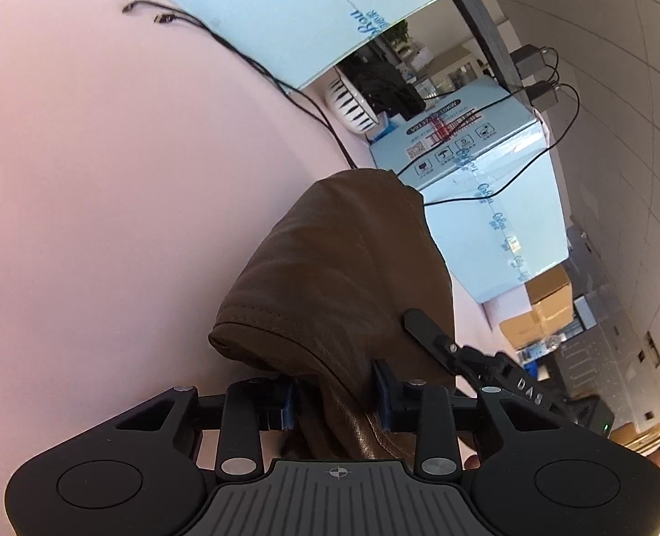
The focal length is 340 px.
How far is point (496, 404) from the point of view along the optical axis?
0.266 ft

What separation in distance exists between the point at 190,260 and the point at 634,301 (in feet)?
18.116

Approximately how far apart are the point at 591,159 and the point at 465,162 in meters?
4.292

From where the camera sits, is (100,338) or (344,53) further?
(344,53)

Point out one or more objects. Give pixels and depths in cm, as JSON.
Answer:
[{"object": "wide pale pink table", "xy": [111, 197], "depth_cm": 12.7}]

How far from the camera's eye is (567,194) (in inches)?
177.16

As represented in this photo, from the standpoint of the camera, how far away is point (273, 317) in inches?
4.36

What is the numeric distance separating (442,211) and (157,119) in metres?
0.470

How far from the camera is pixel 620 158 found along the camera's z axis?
8.120 ft

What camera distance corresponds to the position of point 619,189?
2.824 metres

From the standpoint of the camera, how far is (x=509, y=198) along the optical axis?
0.526 m

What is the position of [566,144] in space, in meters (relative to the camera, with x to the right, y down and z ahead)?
(3.290, -1.783, 3.717)

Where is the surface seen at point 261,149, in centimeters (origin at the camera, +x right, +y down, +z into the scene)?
(-5.6, -9.8, 26.6)

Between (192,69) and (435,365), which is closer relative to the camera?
(435,365)

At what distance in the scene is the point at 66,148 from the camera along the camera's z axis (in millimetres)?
113

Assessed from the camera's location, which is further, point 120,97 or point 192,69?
point 192,69

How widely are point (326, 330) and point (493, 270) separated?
68.9cm

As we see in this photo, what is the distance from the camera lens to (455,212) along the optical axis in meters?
0.548
